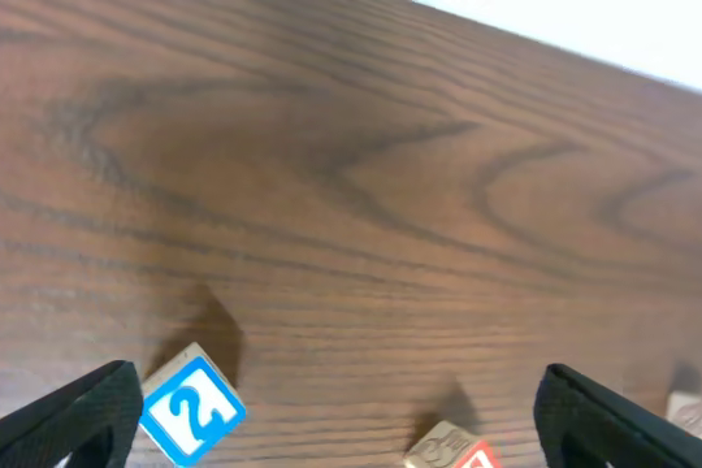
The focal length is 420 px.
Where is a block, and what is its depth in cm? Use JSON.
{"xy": [194, 408], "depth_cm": 15.1}
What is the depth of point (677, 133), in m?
0.319
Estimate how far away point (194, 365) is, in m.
0.153
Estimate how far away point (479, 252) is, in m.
0.241
